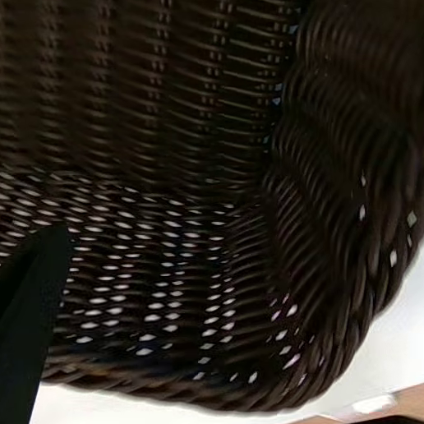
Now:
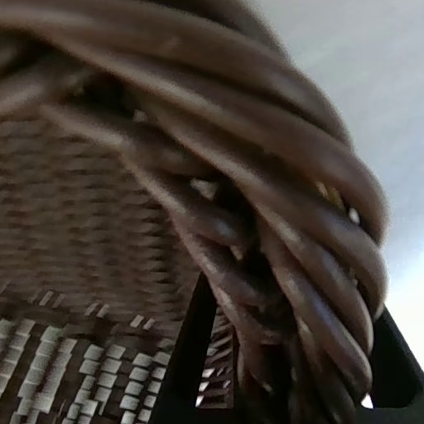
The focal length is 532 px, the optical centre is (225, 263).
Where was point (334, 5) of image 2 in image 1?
out of view
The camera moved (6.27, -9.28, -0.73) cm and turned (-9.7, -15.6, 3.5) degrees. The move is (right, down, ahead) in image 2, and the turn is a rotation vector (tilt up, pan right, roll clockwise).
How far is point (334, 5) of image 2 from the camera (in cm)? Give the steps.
Match in image 1: out of view, so can't triangulate
Depth by eye: about 18.8 cm
